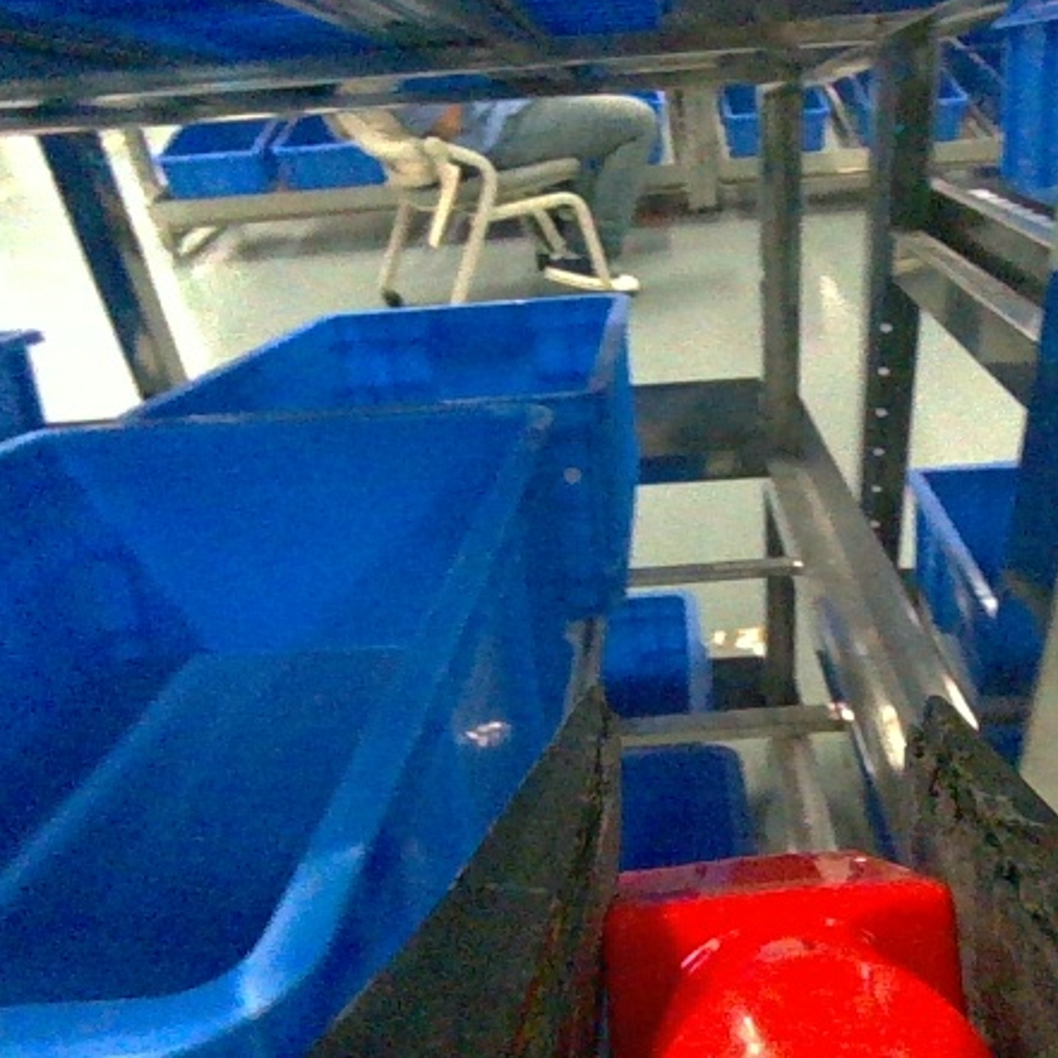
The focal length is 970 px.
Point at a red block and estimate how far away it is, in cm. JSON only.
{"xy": [795, 956], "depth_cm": 7.6}
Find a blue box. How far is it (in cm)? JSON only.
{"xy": [219, 716], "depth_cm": 57.8}
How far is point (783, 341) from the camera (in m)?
0.984
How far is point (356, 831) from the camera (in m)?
0.239
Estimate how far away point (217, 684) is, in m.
0.604
